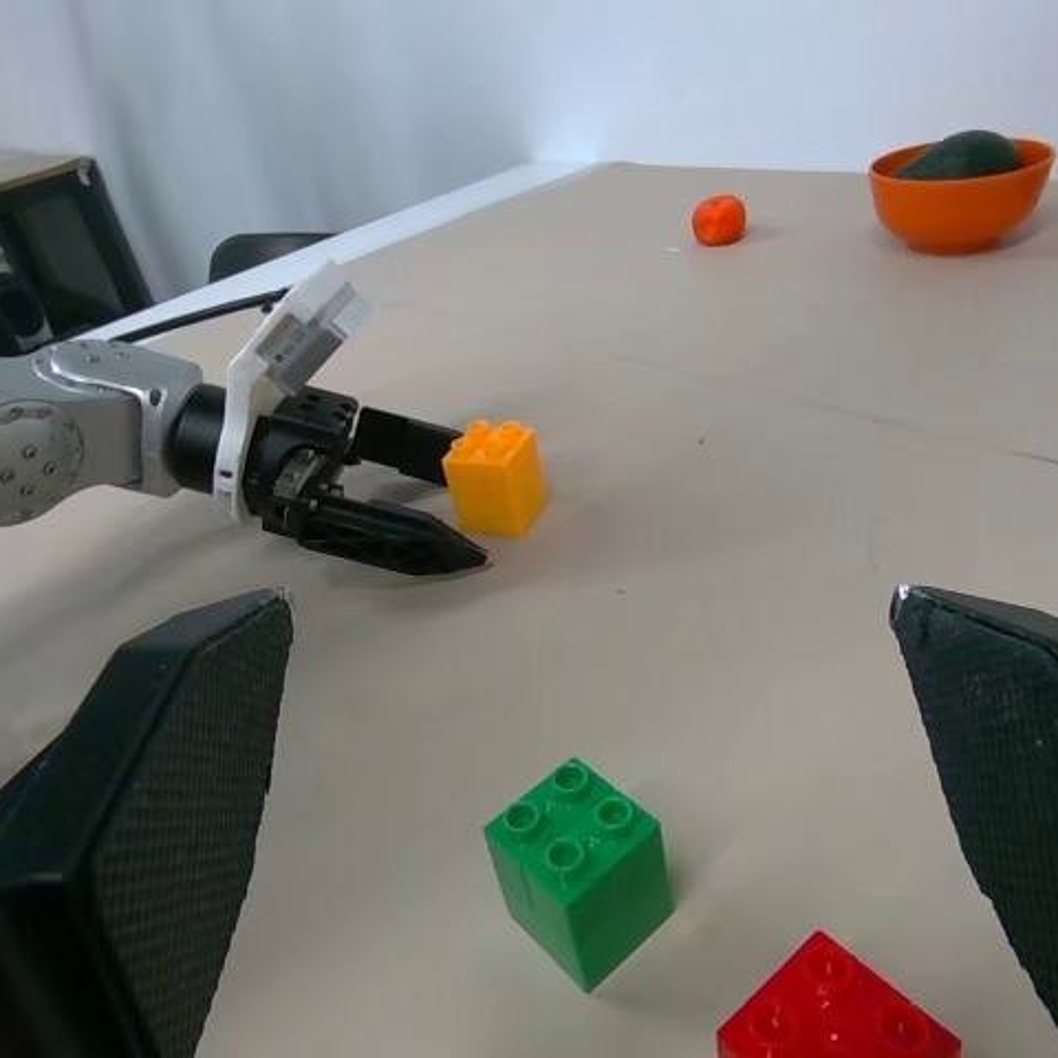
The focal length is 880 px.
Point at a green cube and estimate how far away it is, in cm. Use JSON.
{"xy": [578, 865], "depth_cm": 18.8}
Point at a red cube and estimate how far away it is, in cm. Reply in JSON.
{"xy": [834, 1010], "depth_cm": 15.6}
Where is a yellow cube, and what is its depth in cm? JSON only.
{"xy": [497, 477], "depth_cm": 35.3}
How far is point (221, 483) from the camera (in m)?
0.345
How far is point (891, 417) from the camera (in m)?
0.389
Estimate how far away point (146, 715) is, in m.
0.067
